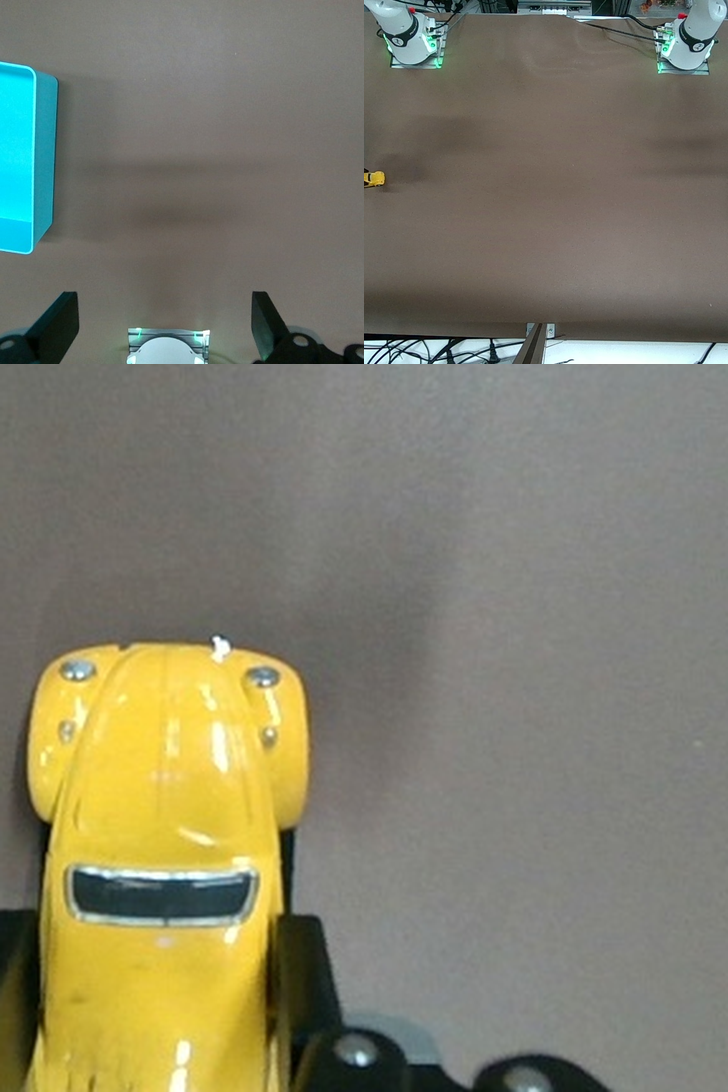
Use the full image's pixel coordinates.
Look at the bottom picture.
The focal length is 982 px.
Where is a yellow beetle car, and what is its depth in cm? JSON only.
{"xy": [160, 888], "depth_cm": 14.5}
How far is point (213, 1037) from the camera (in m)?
0.142
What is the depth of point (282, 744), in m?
0.160
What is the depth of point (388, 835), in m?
0.182
